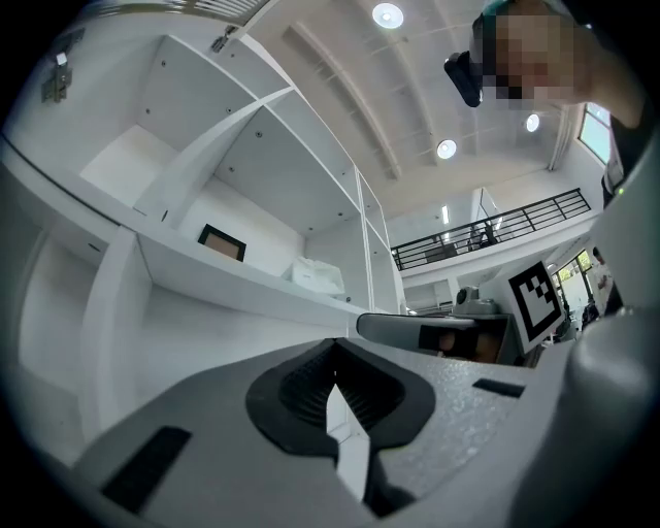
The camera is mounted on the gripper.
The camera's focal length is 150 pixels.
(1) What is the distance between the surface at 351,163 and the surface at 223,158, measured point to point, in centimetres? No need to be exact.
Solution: 51 cm
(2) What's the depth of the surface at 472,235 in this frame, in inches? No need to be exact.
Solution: 131 in
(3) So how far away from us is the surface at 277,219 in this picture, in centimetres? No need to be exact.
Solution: 51 cm
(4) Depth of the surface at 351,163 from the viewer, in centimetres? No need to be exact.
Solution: 62 cm
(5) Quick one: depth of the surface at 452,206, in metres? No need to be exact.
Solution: 4.32 m
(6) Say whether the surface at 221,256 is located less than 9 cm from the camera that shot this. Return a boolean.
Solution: false
